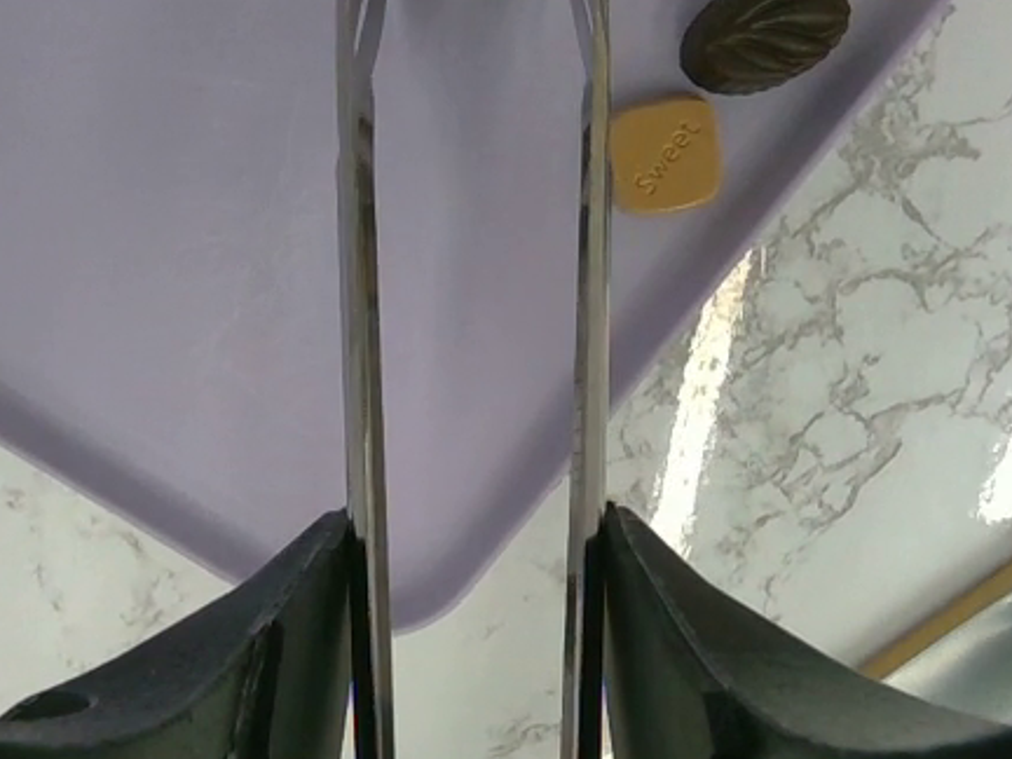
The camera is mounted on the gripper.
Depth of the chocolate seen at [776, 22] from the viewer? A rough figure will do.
0.20 meters.

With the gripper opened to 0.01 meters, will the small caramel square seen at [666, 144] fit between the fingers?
No.

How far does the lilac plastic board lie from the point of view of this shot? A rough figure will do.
0.22 meters.

